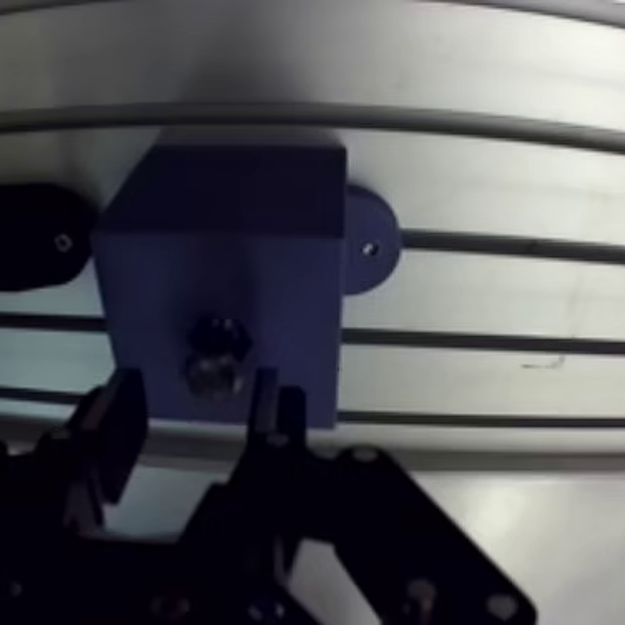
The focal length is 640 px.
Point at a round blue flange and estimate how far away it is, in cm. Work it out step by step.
Location: (371, 255)
Endpoints: (373, 193), (373, 286)
Span in the image = 286 - 193 = 93 px
Actual span: about 3.7 cm
Distance from the camera = focal length * actual span / span in the image = 640 * 3.7 / 93 = 25.5 cm
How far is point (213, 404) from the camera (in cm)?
21.0
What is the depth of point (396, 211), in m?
0.244
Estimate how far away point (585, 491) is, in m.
0.326
